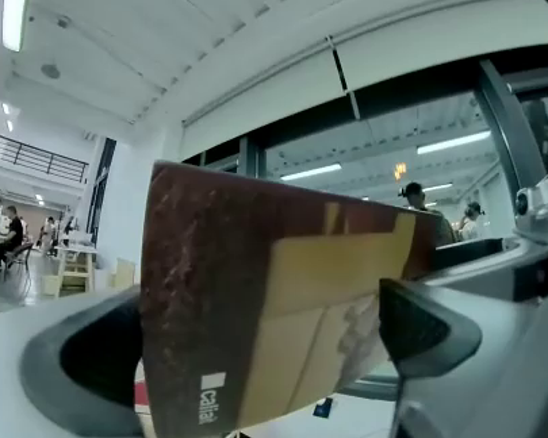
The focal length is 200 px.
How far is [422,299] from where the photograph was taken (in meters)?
0.07

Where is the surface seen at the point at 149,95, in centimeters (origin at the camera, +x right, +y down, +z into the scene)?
(-145.1, -140.9, 184.3)

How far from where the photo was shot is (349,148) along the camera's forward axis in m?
3.33

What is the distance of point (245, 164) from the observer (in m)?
1.45

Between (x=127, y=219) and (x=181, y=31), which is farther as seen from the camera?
(x=127, y=219)

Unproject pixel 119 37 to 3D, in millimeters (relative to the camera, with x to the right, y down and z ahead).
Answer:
(-1314, -1509, 1029)

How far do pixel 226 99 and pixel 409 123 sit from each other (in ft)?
8.62

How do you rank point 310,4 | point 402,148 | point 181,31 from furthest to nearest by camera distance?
1. point 402,148
2. point 181,31
3. point 310,4

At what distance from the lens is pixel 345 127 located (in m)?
2.69

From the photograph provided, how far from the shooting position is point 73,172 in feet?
16.04

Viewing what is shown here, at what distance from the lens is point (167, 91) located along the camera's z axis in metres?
1.81

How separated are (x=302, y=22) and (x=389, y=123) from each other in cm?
217.6

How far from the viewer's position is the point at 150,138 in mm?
2030

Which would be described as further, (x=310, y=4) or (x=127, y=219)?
(x=127, y=219)

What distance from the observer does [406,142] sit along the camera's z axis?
9.564 feet

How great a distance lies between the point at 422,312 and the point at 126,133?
3341 mm

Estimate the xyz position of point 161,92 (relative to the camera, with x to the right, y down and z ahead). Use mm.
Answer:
(-1277, -1412, 1832)

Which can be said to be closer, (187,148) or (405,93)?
(405,93)

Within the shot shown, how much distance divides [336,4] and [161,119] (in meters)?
2.04

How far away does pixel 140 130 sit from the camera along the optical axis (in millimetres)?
2226

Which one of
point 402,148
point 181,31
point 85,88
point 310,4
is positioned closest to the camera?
point 310,4

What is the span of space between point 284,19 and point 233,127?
91.7 centimetres

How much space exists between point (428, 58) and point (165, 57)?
2.06 meters
